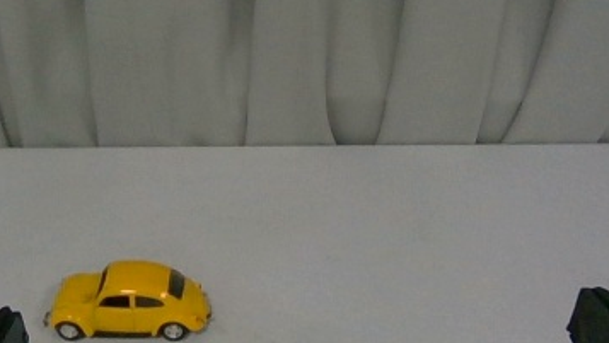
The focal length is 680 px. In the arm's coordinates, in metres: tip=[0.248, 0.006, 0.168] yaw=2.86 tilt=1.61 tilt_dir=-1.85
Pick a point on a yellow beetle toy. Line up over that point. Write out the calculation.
Yellow beetle toy: pixel (127, 302)
Spot straight below the gripper: below the picture
Gap right in the picture ≈ -0.066 m
Gap up in the picture ≈ 0.244 m
Picture right, in the arm's axes = (cos(yaw), sin(yaw)) = (cos(2.86), sin(2.86)) = (-0.961, 0.278)
Picture up, in the arm's axes = (-sin(yaw), cos(yaw)) = (-0.278, -0.961)
Move = gap right × picture right + gap up × picture up = -0.066 × (-0.961, 0.278) + 0.244 × (-0.278, -0.961) = (-0.004, -0.253) m
Goal = tip + move = (0.248, 0.006) + (-0.004, -0.253) = (0.244, -0.247) m
Length of the move = √((-0.004)² + (-0.253)²) = 0.253 m
Lined up to begin with (within 0.02 m)? 0.253 ≥ 0.02, so no
